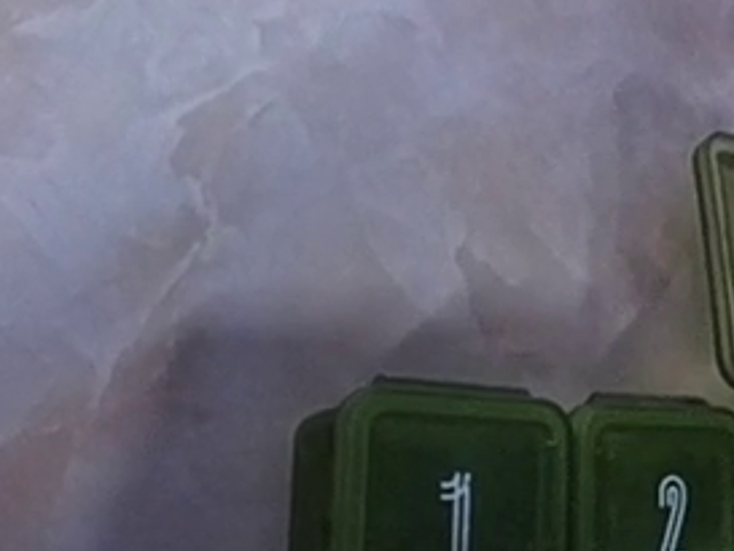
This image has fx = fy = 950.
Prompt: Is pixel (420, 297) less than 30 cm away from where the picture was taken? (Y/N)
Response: Y

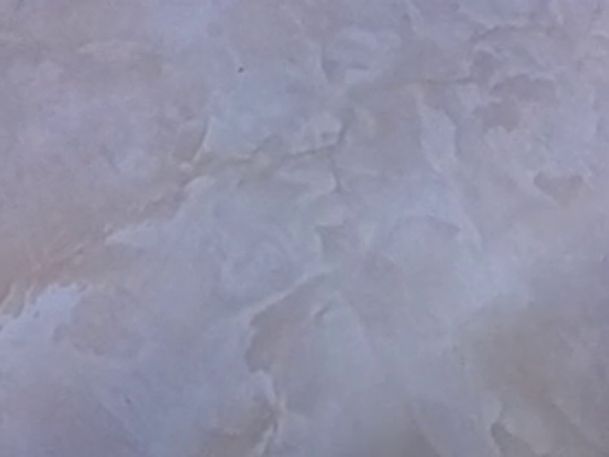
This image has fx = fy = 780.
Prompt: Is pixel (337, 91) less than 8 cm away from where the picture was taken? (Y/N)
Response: N

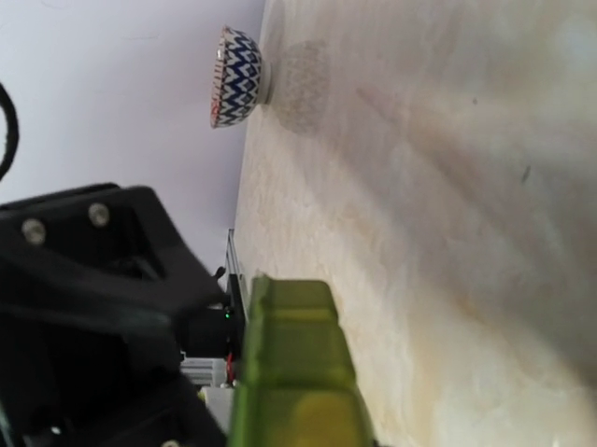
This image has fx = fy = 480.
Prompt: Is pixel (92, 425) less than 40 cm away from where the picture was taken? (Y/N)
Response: Y

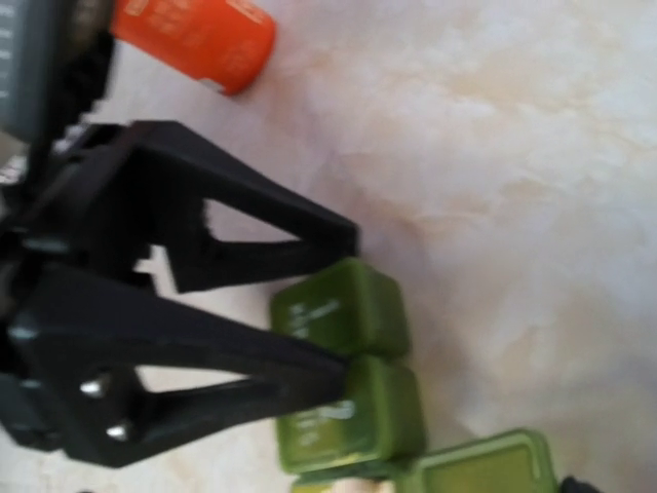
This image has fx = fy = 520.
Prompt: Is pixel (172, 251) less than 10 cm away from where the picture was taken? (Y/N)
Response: N

